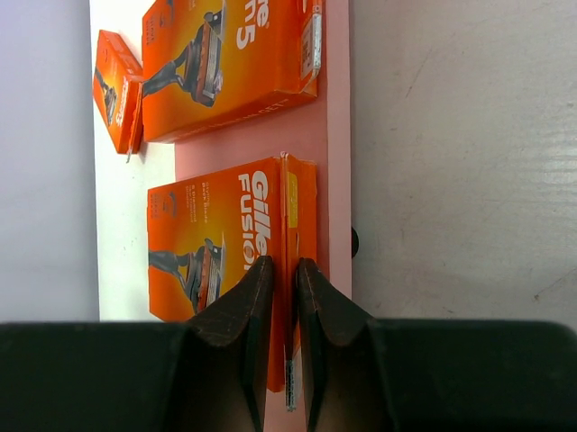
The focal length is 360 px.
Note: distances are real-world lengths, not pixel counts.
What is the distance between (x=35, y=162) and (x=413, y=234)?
0.72 m

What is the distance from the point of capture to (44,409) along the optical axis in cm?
2.9

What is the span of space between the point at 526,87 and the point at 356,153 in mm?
78

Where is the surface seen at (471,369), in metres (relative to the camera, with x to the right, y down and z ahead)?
(0.016, 0.014, 0.031)

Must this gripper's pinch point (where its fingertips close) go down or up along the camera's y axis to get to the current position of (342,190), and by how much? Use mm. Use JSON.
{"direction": "up", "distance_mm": 30}

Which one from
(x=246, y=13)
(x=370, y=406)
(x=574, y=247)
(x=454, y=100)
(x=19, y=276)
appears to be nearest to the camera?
(x=370, y=406)

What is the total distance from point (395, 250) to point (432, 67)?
8.3 centimetres

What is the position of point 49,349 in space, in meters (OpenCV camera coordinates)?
(-0.022, 0.012, 0.032)

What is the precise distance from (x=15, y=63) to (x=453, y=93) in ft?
2.49

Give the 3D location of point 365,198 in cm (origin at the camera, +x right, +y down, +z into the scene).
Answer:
(4.0, -0.8, 18.2)

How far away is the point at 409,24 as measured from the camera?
15.9cm

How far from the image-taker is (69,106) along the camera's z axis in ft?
2.23

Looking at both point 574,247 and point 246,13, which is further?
point 246,13

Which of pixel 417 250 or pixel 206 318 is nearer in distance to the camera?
pixel 206 318

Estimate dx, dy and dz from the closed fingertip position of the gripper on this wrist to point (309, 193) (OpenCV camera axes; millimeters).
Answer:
(13, -28, 9)

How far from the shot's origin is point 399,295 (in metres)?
0.17

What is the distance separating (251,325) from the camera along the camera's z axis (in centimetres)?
8.0

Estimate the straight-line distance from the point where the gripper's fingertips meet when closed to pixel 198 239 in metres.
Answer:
0.07

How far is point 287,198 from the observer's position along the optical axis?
0.473 feet

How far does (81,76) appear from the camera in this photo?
0.69m

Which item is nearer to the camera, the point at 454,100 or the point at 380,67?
the point at 454,100

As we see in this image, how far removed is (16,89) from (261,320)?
758 millimetres

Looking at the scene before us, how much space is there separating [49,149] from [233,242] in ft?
2.16

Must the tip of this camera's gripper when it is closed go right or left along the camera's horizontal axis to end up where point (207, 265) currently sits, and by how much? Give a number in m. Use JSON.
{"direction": "left", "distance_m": 0.040}

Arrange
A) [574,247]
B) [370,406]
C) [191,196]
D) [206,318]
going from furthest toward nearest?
[191,196]
[574,247]
[206,318]
[370,406]

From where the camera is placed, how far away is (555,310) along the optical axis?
121mm

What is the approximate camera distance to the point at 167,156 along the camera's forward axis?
1.254 ft
